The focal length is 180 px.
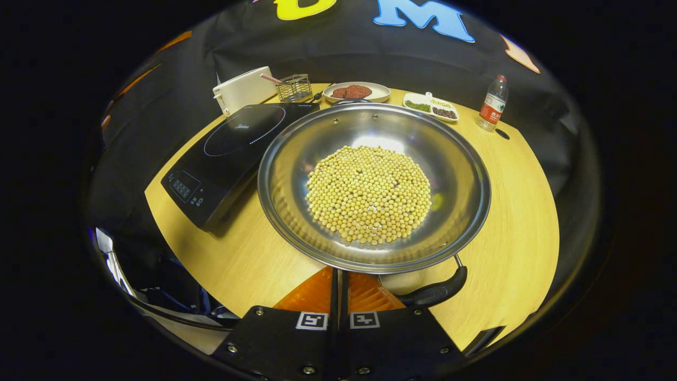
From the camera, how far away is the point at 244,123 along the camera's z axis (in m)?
0.333

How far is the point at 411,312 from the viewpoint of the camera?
0.061 m

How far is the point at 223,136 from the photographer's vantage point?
0.308 metres

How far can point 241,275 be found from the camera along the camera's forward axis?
0.181 m

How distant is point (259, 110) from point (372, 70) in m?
0.452

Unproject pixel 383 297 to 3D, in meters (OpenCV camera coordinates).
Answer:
(0.028, 0.074, 0.083)

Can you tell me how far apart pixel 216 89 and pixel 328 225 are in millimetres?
628

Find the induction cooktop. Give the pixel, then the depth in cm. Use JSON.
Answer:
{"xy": [230, 151], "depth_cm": 26.7}

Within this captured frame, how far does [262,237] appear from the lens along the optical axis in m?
0.218

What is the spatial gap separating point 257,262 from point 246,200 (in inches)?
4.77

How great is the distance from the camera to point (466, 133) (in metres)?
0.328

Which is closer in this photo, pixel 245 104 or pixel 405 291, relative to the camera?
pixel 405 291

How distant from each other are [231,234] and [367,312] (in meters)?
0.238

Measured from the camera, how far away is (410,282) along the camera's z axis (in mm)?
159

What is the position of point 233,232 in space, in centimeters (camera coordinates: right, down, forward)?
(-16.2, 7.3, 22.3)

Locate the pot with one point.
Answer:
(373,186)

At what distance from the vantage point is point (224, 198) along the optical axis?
0.660 feet

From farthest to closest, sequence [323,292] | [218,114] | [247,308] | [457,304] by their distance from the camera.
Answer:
[218,114]
[247,308]
[457,304]
[323,292]

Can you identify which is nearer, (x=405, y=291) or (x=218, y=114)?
(x=405, y=291)
